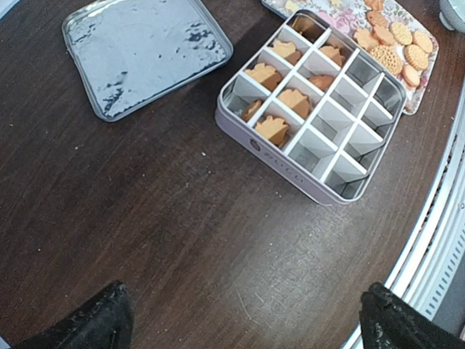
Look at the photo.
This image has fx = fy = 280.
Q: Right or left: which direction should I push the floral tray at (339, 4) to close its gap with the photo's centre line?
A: Left.
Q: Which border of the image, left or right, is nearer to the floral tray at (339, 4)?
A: Right.
